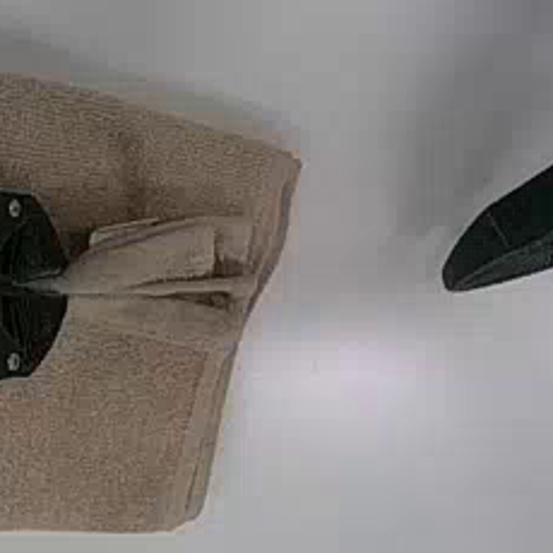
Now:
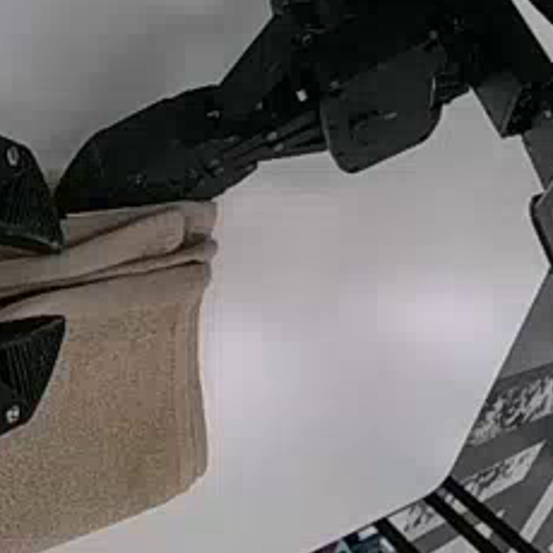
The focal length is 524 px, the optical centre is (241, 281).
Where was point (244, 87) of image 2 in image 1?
moved
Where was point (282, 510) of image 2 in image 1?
[408, 538]
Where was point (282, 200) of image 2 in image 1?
[410, 137]
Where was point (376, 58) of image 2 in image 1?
out of view
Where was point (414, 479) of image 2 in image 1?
out of view
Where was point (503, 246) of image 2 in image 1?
out of view
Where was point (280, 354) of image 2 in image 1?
[406, 339]
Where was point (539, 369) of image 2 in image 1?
out of view
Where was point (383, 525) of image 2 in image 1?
out of view
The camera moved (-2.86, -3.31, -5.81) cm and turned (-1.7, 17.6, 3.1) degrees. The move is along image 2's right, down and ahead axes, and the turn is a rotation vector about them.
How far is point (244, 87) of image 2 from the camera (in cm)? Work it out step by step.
Same point in image 1: it moved, so can't triangulate
Depth by eye ~ 19.9 cm
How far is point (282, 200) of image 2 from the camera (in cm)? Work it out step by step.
Same point in image 1: (410, 137)
Lens distortion: small
Corrected for the turn = (410, 137) rotated by (1.7, -17.6, -3.1) degrees = (236, 123)
Disparity in y = 123 - 200 = -77 px
Pixels from centre = 123 - 281 = -158 px
Depth = (focal length * move down - pixels from centre * move ahead) / disparity = (524 * (-3.31) - (-158) * (-5.81)) / (-77) = (-1734.44 - 917.98) / (-77) = -2652.42 / (-77) = 34.4 cm
